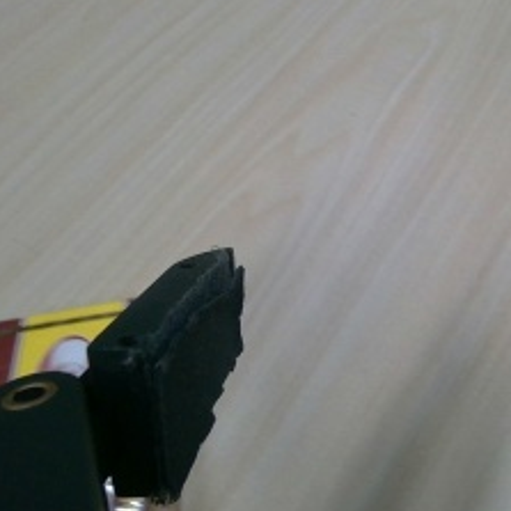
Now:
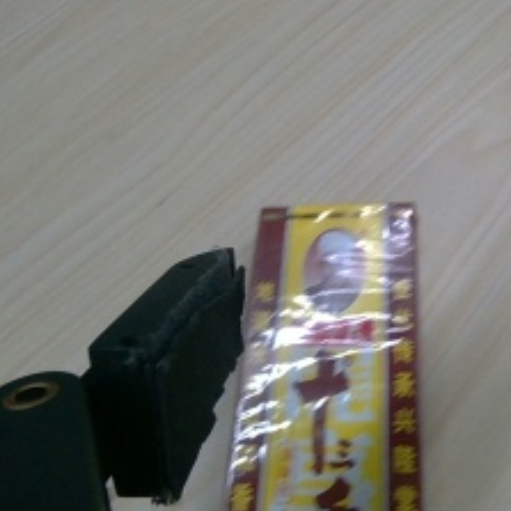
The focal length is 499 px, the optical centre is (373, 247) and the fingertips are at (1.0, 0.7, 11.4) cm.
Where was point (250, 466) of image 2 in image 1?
out of view
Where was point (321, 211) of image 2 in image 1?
[59, 319]
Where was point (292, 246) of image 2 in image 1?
[22, 359]
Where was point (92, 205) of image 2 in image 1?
out of view
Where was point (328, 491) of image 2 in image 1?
out of view
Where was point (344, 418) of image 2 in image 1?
out of view
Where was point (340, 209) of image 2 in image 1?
[79, 312]
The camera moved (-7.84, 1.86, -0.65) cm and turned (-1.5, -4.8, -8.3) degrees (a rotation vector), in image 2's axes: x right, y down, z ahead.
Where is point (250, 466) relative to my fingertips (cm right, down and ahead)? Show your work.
Same point in image 1: out of view, so can't triangulate
Depth ~ 14.9 cm
Right of the camera = (x - centre x) * depth / focal length = (250 - 373) * 14.9 / 499 = -3.7 cm
Down from the camera = (y - centre y) * depth / focal length = (466 - 247) * 14.9 / 499 = 6.5 cm
Offset = (right, down, depth) - fingertips = (-3.7, 6.5, 14.9) - (1.0, 0.7, 11.4) = (-4.7, 5.8, 3.5) cm
Between the fingers? no
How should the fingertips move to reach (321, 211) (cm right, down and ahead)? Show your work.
Same point in image 1: (59, 319)
Lens distortion: small
Without the rotation = (59, 319) rotated by (1.5, 4.8, 8.3) degrees = (109, 262)
Disparity in x = 109 - 321 = -212 px
Pixels from centre = 109 - 373 = -264 px
Depth = (focal length * move right - pixels from centre * move ahead) / disparity = (499 * (-7.84) - (-264) * (-0.65)) / (-212) = (-3912.16 - 171.6) / (-212) = -4083.76 / (-212) = 19.3 cm
Right of the camera = (x - centre x) * depth / focal length = (321 - 373) * 19.3 / 499 = -2.0 cm
Down from the camera = (y - centre y) * depth / focal length = (211 - 247) * 19.3 / 499 = -1.4 cm
Offset = (right, down, depth) - fingertips = (-2.0, -1.4, 19.3) - (1.0, 0.7, 11.4) = (-3.0, -2.1, 7.9) cm
Between the fingers? no
